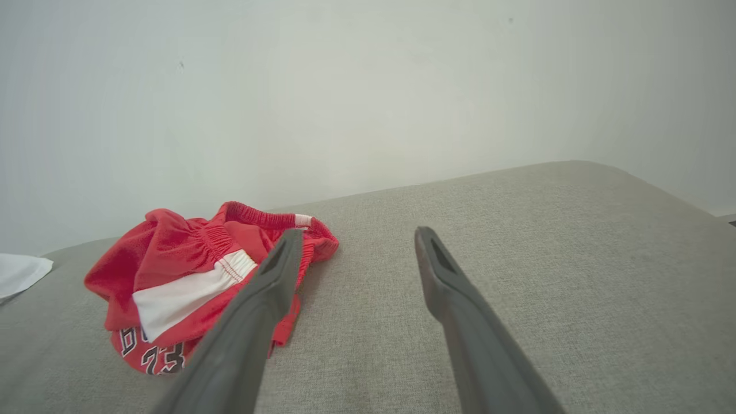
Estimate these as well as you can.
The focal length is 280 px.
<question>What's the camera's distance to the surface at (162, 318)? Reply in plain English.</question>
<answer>Around 7 inches.</answer>
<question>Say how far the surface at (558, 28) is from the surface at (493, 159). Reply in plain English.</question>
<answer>About 9 inches.</answer>
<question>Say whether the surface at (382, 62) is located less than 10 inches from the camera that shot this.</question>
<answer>no</answer>
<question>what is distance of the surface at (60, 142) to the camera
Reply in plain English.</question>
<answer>About 22 inches from the camera.</answer>
